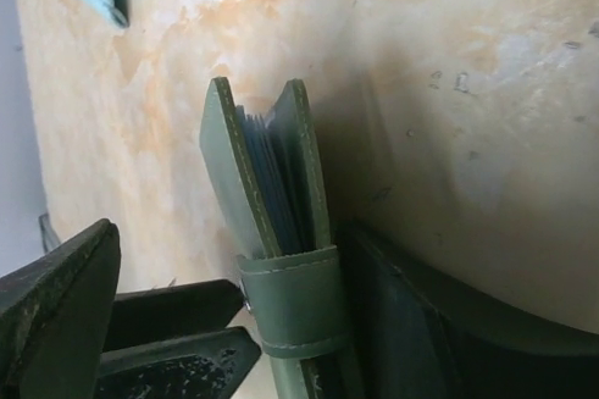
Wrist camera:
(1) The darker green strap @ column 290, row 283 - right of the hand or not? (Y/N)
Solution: Y.
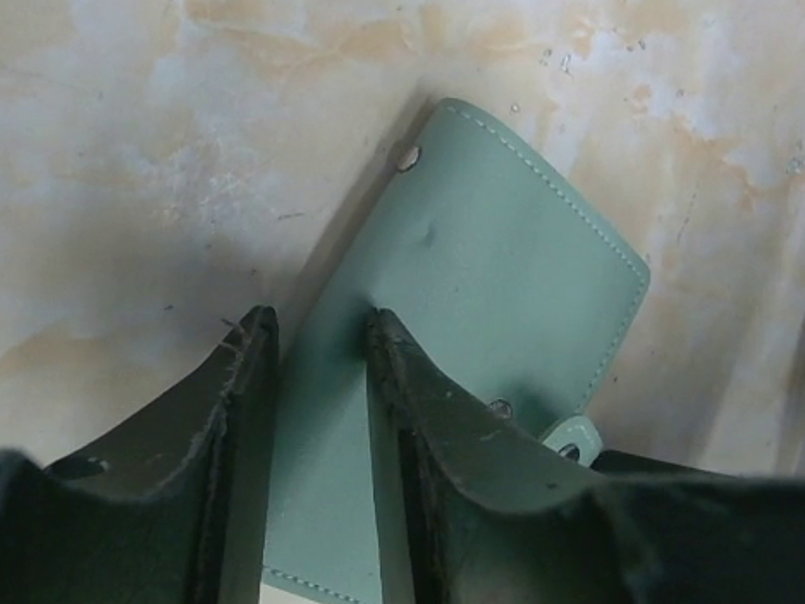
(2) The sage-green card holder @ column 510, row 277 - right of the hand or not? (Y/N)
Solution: Y.
